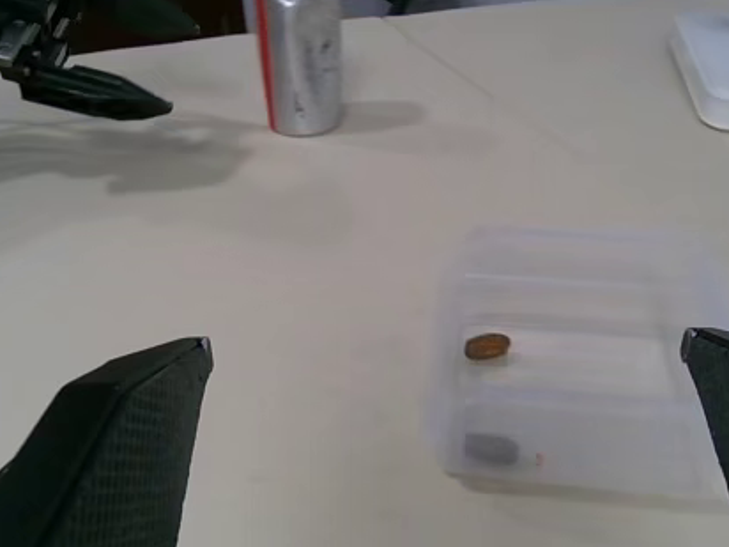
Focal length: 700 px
Q1. From where this photo was taken, how far away is the surface at (397, 475)? Answer in mm. Roughly is fine.
A1. 250mm

Q2. How far from the camera would you say the surface at (62, 59) is? Answer in mm. Roughly is fine.
A2. 399mm

Q3. i need the depth for the surface at (209, 135)
Answer in mm. Roughly is fine.
A3. 489mm

Q4. Which lies at a shorter distance from the camera: the surface at (135, 385) or the surface at (577, 471)?
A4. the surface at (135, 385)

Q5. Which has the larger distance to the camera, the surface at (68, 478) or the surface at (721, 423)?
A5. the surface at (721, 423)

Q6. If you stretched a string from the surface at (135, 385) straight to the surface at (62, 59), how long would it be? Answer in mm. Roughly is fine.
A6. 376mm

